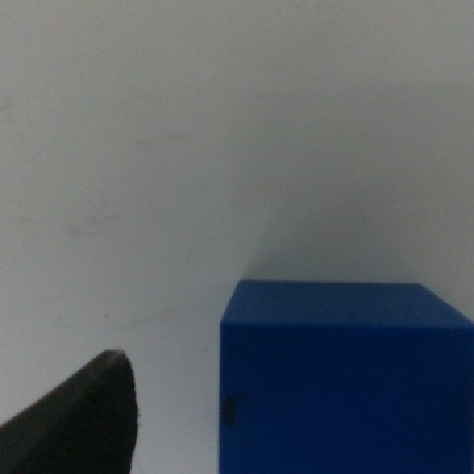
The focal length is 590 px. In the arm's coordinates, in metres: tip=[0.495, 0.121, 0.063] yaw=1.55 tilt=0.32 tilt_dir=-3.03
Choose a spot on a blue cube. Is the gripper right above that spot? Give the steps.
Blue cube: pixel (349, 375)
Going straight down, the gripper lands at: (317, 394)
Error right in the picture ≈ 0.006 m
Error up in the picture ≈ 0.005 m
Picture right, in the arm's axes = (cos(yaw), sin(yaw)) = (cos(1.55), sin(1.55)) = (0.021, 1.000)
Picture up, in the arm's axes = (-sin(yaw), cos(yaw)) = (-1.000, 0.021)
Move = error right × picture right + error up × picture up = 0.006 × (0.021, 1.000) + 0.005 × (-1.000, 0.021) = (-0.005, 0.006) m
New position = tip + move = (0.495, 0.121) + (-0.005, 0.006) = (0.490, 0.127) m
Distance to move = √((-0.005)² + 0.006²) = 0.008 m
Lined up (within 0.02 m)? 0.008 < 0.02, so yes
